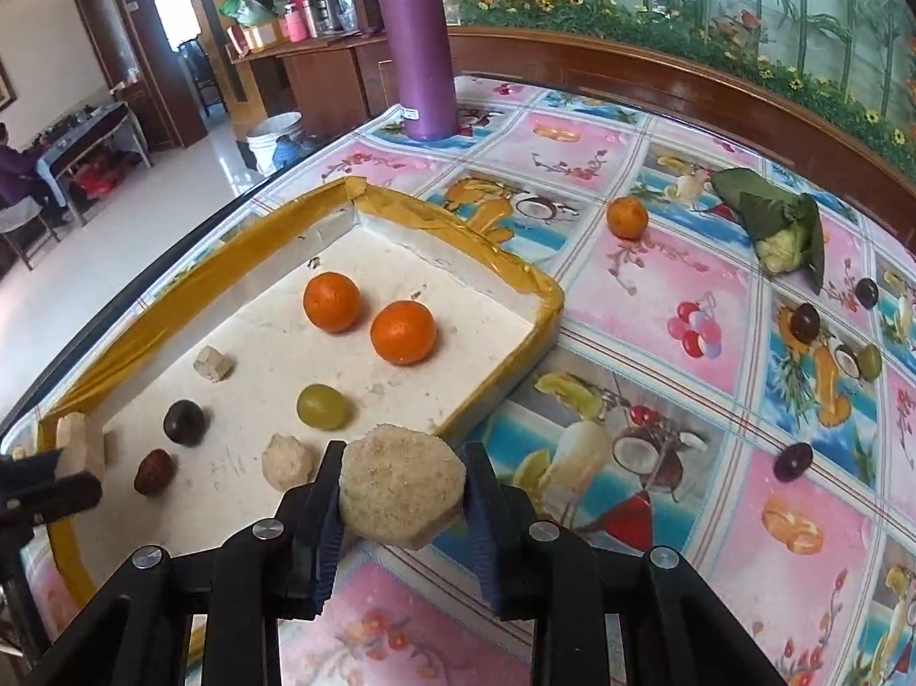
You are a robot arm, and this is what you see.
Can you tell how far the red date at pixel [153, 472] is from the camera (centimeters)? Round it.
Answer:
Approximately 19 cm.
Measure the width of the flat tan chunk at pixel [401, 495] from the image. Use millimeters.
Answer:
Approximately 32 mm.
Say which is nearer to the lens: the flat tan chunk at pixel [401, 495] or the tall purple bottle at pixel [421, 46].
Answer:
The flat tan chunk.
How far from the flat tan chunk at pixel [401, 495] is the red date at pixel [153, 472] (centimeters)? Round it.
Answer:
Approximately 17 cm.
